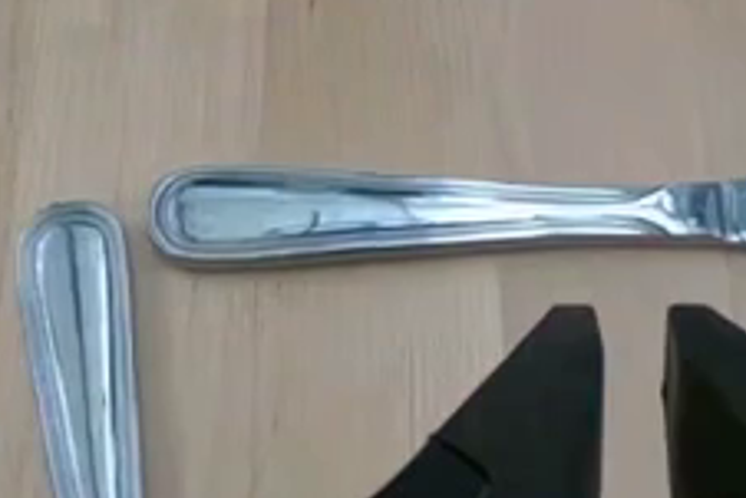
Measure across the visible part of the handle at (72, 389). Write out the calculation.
Actual size ≈ 1.8 cm
Opposite edges: (35, 392), (137, 384)
Size in the image = √((137 − 35)² + (392 − 384)²) = 102 px
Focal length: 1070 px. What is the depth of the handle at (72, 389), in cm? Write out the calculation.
Distance from the camera = focal length × actual size ÷ size in the image = 1070 × 1.8 ÷ 102 = 18.9 cm
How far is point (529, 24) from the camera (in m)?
0.236
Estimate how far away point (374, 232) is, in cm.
20.9
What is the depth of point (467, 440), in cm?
7.5
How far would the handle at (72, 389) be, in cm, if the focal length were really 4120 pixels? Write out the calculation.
Distance from the camera = focal length × actual size ÷ size in the image = 4120 × 1.8 ÷ 102 = 72.7 cm
